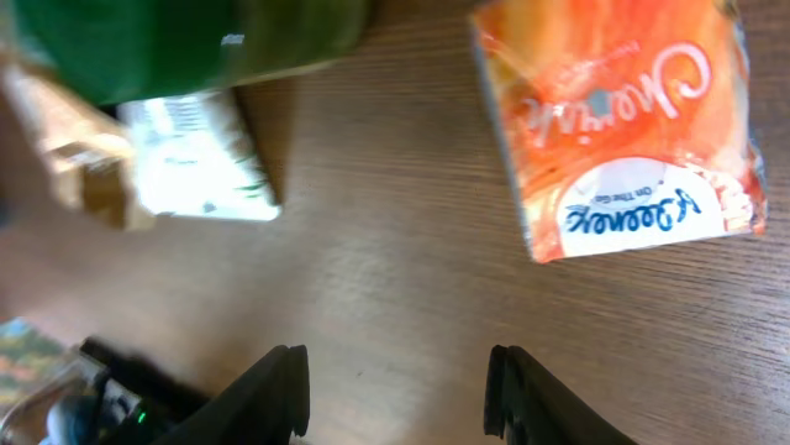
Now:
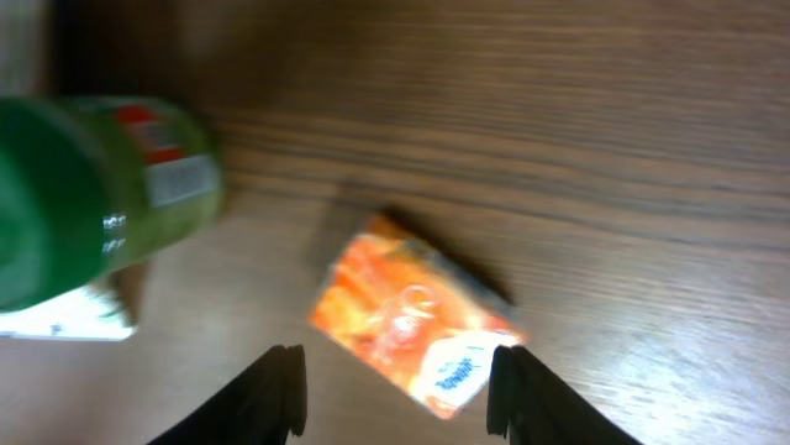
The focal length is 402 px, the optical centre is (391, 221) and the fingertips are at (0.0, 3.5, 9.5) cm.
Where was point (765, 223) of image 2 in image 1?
out of view
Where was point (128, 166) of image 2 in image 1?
out of view
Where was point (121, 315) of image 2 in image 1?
[266, 190]
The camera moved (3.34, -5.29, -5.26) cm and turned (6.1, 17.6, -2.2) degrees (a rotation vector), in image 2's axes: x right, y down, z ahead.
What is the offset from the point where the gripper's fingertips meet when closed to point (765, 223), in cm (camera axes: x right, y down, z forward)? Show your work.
Match in image 1: out of view, so can't triangulate
Depth by eye ≈ 13.7 cm
Right of the camera ≈ 12.9 cm
Down from the camera ≈ 0.1 cm
Offset = (right, down, depth) − fingertips = (12.9, 0.1, 13.7) − (0.0, 3.5, 9.5) = (12.9, -3.4, 4.2) cm
Would the fingertips close on that exact spot? no
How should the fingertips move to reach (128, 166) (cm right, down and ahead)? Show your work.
Match in image 1: out of view, so can't triangulate
Depth by eye ≈ 13.7 cm
Right of the camera = (x − centre x) × depth ÷ focal length = (128 − 391) × 13.7 ÷ 402 = -9.0 cm
Down from the camera = (y − centre y) × depth ÷ focal length = (166 − 221) × 13.7 ÷ 402 = -1.9 cm
Offset = (right, down, depth) − fingertips = (-9.0, -1.9, 13.7) − (0.0, 3.5, 9.5) = (-9.0, -5.4, 4.2) cm
Would the fingertips close on that exact spot? no
